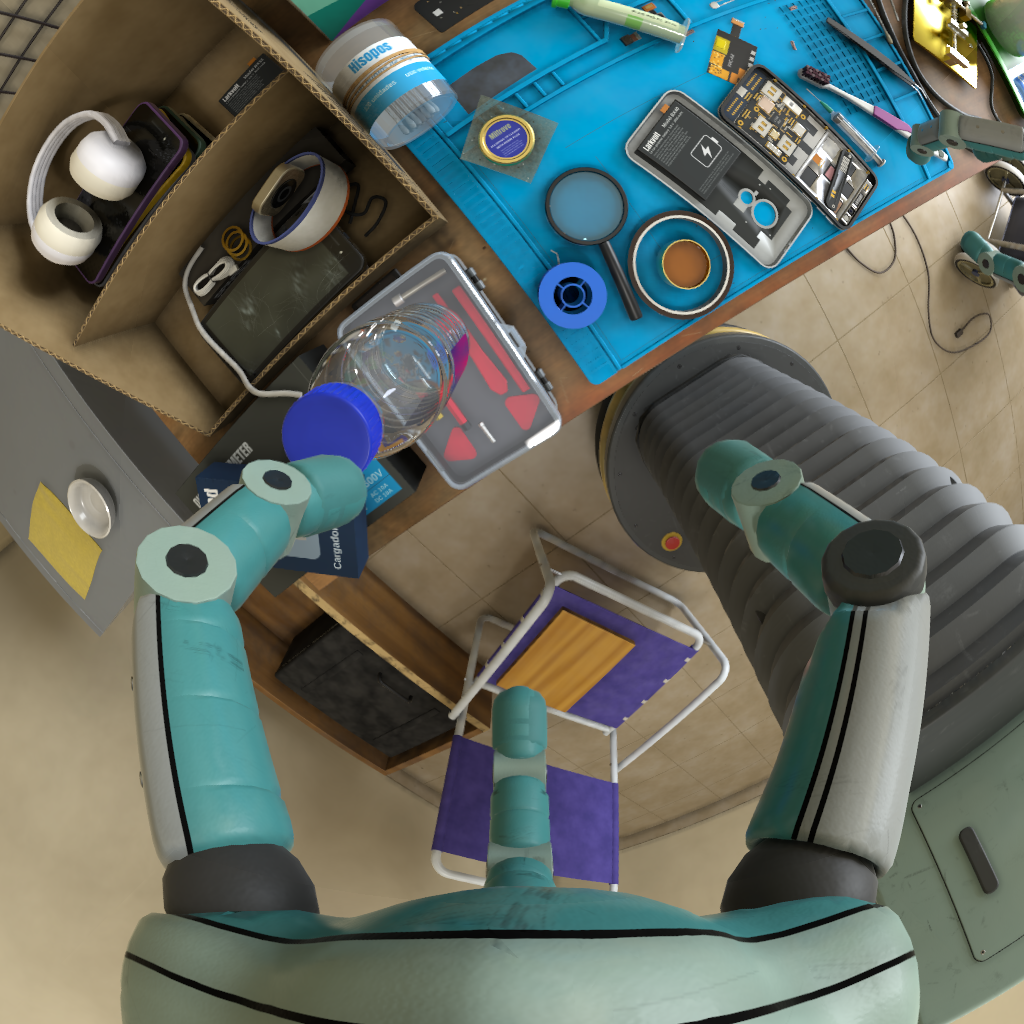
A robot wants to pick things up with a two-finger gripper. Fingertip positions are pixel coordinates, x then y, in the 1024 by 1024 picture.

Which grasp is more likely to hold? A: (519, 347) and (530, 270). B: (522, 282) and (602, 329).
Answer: B

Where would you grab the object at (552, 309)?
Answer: [[548, 334], [591, 253]]

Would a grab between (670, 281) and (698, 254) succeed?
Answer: No

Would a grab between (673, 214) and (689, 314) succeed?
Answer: Yes

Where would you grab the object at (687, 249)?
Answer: [[679, 227], [681, 301]]

